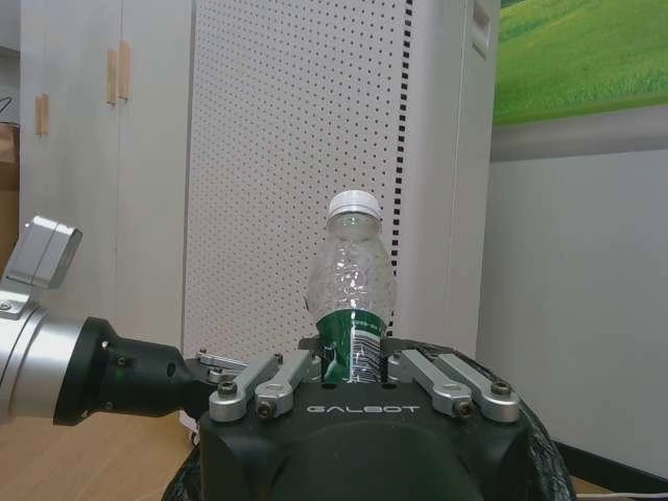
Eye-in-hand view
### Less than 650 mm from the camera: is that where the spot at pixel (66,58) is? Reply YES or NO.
NO

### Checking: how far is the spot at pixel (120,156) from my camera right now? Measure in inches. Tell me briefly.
The spot at pixel (120,156) appears at a camera distance of 47.4 in.

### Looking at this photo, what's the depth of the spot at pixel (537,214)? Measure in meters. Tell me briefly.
From the viewpoint of this photo, the spot at pixel (537,214) is 0.921 m away.

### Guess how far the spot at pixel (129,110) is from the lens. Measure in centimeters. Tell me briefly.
The spot at pixel (129,110) is at a depth of 115.8 cm.

